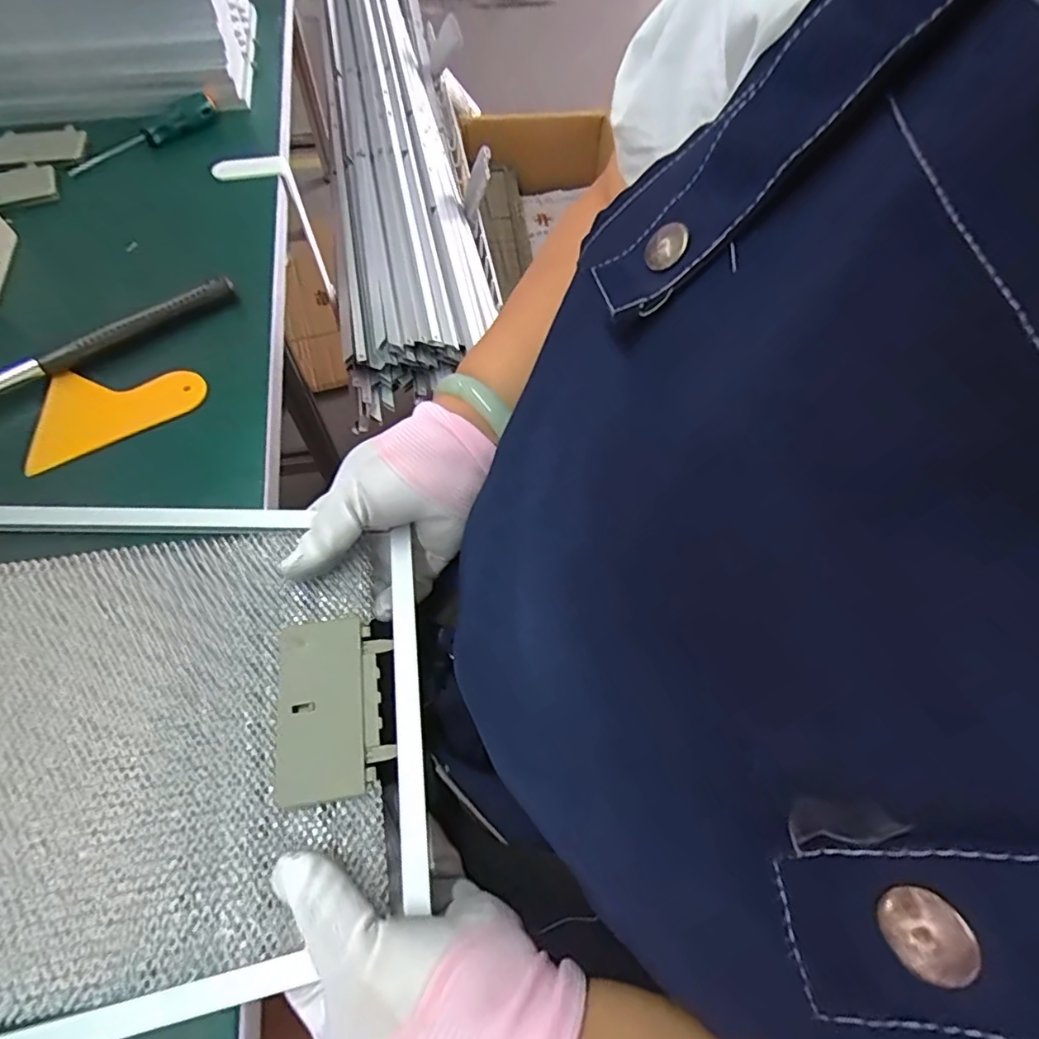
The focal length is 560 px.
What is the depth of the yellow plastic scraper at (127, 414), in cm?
36.5
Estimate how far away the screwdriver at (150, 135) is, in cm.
51.1
